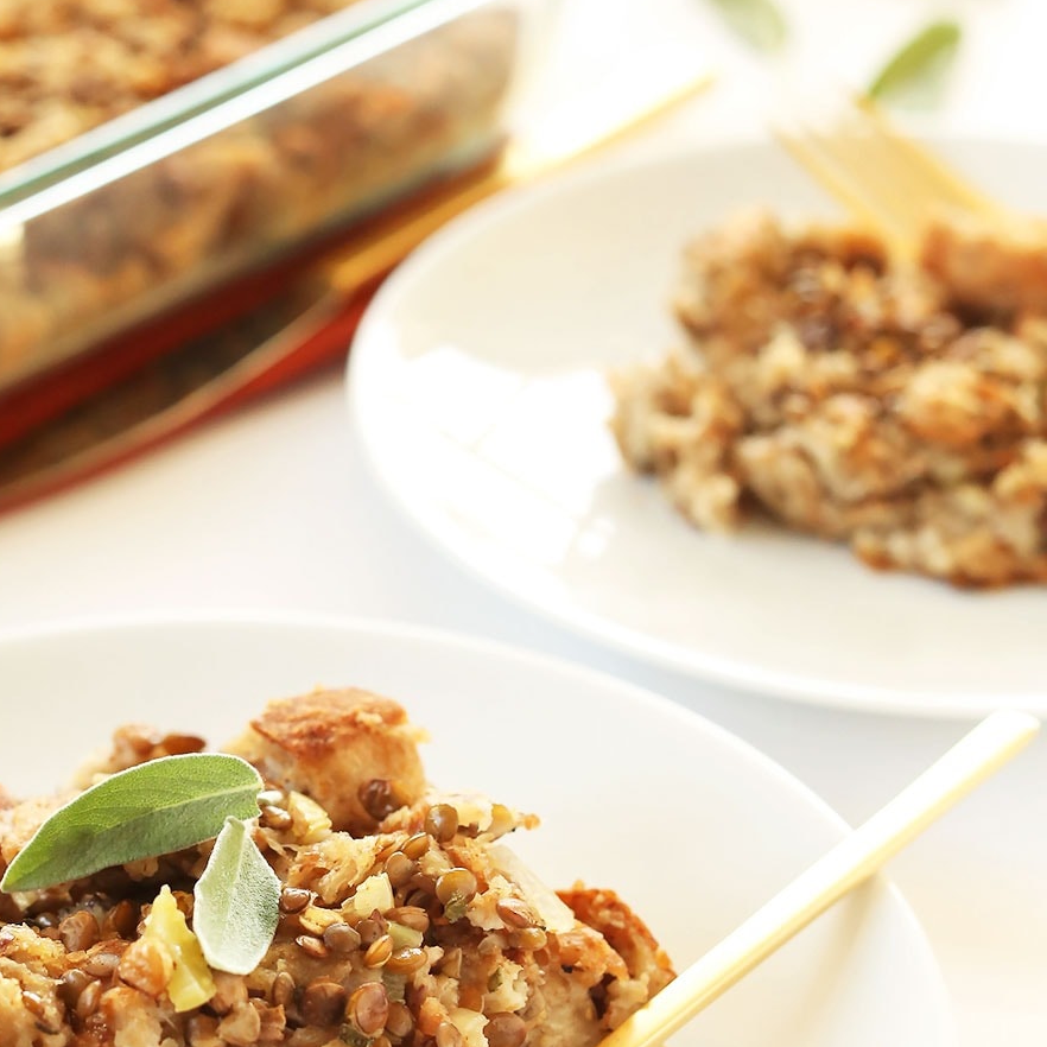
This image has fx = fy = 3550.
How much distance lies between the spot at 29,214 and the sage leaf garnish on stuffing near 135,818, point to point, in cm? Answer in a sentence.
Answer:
The 3D distance between the spot at 29,214 and the sage leaf garnish on stuffing near 135,818 comes to 22.4cm.
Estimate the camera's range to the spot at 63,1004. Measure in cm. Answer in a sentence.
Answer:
The estimated depth of the spot at 63,1004 from the camera is 46.5cm.
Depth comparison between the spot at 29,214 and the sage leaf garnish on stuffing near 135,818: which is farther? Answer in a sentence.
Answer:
In terms of distance to the camera, between the spot at 29,214 and the sage leaf garnish on stuffing near 135,818 the larger belongs to the spot at 29,214.
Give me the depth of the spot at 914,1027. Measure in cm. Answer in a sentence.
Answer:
The range from the camera to the spot at 914,1027 is 48.1cm.
